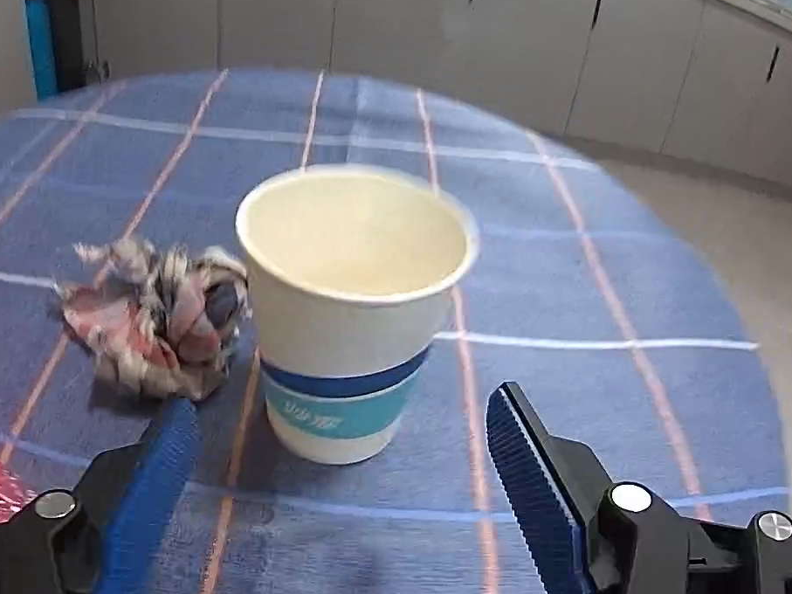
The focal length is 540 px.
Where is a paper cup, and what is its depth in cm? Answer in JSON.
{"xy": [355, 256], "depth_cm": 18.2}
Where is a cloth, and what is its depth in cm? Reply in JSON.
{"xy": [167, 339], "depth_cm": 19.3}
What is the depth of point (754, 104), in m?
1.607
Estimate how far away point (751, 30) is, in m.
1.433
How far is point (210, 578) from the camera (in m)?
0.145
